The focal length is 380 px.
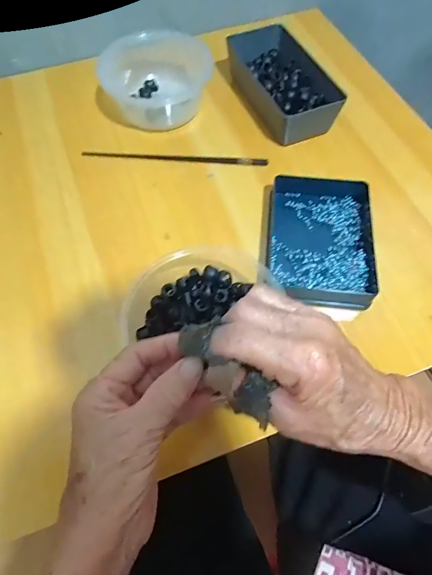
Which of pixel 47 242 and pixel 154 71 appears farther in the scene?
pixel 154 71

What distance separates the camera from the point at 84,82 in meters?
0.558

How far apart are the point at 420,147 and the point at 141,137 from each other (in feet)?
1.191

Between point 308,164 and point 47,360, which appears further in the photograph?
point 308,164

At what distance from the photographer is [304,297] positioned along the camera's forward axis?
0.384 m

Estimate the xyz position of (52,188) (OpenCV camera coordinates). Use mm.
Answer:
(-201, -122, 466)

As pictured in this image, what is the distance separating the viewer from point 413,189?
0.461 meters

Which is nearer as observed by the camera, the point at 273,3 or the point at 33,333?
the point at 33,333

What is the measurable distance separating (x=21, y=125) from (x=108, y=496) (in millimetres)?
512

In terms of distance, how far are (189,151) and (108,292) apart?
21.9 centimetres

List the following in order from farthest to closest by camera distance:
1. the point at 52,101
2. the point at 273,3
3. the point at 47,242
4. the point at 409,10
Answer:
the point at 409,10 → the point at 273,3 → the point at 52,101 → the point at 47,242

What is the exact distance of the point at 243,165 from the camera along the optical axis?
47.8 cm

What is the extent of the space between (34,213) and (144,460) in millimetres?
346

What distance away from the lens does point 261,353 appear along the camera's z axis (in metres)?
0.211

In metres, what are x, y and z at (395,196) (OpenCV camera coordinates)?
(0.218, -0.111, 0.460)

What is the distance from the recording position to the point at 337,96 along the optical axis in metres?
0.477

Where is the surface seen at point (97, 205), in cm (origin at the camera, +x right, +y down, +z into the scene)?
(-14.2, -9.9, 45.5)

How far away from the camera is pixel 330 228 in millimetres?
428

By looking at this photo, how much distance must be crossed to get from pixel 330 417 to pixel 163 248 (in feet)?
0.892

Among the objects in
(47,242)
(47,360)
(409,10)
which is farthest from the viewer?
(409,10)

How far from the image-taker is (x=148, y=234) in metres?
0.437

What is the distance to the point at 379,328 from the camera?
383 millimetres

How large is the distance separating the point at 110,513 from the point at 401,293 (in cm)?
33.9
